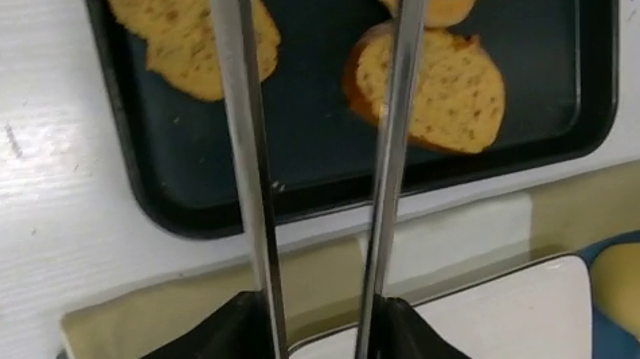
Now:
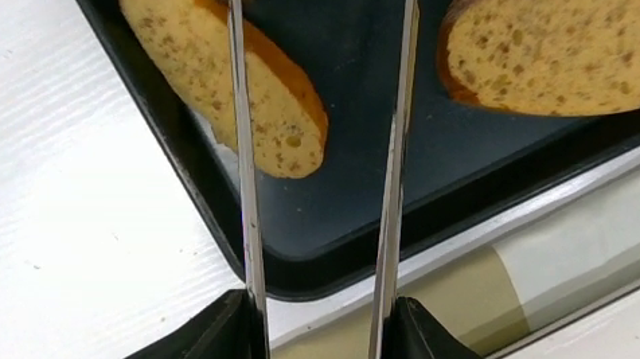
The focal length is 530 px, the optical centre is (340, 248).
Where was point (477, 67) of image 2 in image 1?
[376, 84]
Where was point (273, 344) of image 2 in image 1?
[144, 283]
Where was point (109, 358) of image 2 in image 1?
out of view
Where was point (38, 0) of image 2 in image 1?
out of view
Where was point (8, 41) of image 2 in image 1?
out of view
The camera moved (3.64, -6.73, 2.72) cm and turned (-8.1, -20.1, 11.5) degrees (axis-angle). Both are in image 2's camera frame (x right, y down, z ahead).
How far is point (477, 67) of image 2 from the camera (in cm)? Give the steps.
In image 1: (376, 84)
Lens distortion: small
With the camera's turn undone = (376, 84) rotated by (8.1, 20.1, -11.5) degrees = (535, -45)
Parallax in y = -45 − 67 = -112 px
Pixels from centre = -45 − 248 = -293 px
Depth = (focal length × move down − pixels from centre × move ahead) ÷ parallax = (530 × (-6.73) − (-293) × 2.72) ÷ (-112) = (-3566.9 − (-796.96)) ÷ (-112) = -2769.94 ÷ (-112) = 24.7 cm
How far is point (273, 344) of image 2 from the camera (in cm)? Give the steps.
In image 1: (144, 283)
Lens distortion: small
With the camera's turn undone = (144, 283) rotated by (8.1, 20.1, -11.5) degrees = (340, 226)
Parallax in y = 226 − 344 = -118 px
Pixels from centre = 226 − 248 = -22 px
Depth = (focal length × move down − pixels from centre × move ahead) ÷ parallax = (530 × (-6.73) − (-22) × 2.72) ÷ (-118) = (-3566.9 − (-59.84)) ÷ (-118) = -3507.06 ÷ (-118) = 29.7 cm
